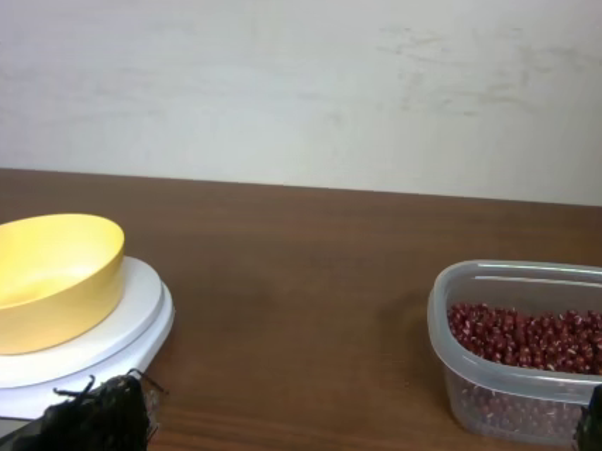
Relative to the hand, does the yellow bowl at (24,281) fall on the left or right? left
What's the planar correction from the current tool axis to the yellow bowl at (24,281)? left: 261 millimetres; down: 101 millimetres
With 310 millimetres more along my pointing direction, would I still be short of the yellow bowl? no
